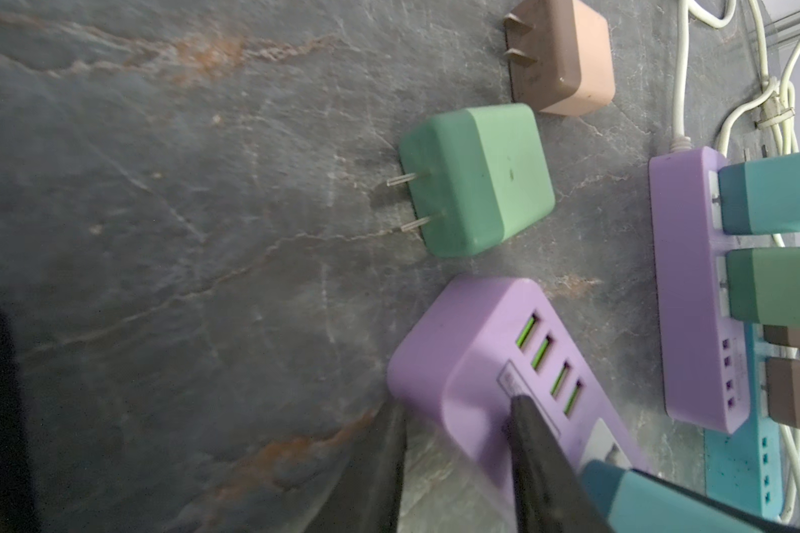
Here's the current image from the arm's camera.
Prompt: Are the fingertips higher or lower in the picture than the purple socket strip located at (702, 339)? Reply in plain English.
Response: In the picture, the fingertips appear lower than the purple socket strip located at (702, 339).

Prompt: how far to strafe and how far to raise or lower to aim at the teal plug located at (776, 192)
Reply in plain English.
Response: I'd say 18.8 cm to the right and 1.7 cm up.

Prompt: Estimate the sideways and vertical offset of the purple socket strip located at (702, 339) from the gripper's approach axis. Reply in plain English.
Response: Aligning the claw with the purple socket strip located at (702, 339) in the gripper's frame takes 15.1 cm to the right and 5.8 cm down.

